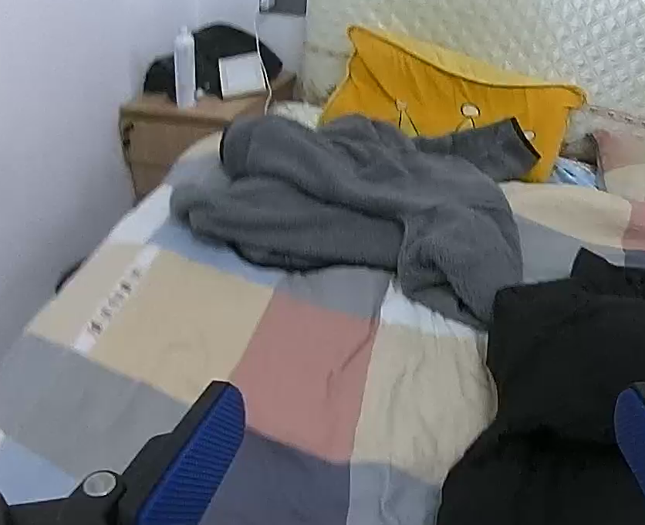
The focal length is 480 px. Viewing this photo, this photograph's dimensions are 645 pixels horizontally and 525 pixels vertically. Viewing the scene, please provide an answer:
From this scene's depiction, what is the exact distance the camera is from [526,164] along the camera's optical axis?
96.2 cm

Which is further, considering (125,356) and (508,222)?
(508,222)

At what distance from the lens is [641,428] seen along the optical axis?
84 millimetres

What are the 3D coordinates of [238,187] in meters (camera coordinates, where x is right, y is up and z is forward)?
(-0.143, 0.124, 0.787)

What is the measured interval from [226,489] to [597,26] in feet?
4.24

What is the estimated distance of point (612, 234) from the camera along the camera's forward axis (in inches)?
31.97

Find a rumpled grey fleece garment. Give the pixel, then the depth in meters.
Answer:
(356, 215), 0.769 meters

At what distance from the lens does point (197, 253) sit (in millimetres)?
761

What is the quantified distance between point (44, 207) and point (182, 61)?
52.1cm

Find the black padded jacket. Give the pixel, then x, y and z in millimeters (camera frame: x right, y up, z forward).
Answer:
[595, 485], at (274, -241, 400)

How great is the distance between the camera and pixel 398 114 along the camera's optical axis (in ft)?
3.63

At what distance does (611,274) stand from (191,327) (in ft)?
2.06

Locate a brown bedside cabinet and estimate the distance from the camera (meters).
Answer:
(163,130), 1.231 meters

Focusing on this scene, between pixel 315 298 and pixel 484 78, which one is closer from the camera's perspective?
pixel 315 298

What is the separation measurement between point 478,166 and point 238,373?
0.68 metres

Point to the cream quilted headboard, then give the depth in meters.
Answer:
(626, 52), 0.985 meters

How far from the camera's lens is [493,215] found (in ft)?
2.43

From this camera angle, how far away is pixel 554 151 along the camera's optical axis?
1010mm

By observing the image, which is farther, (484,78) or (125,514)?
(484,78)

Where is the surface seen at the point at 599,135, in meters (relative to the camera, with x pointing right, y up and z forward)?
(0.737, 0.350, 1.094)

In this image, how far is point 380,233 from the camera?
74.8cm

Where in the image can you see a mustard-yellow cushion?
(456, 91)
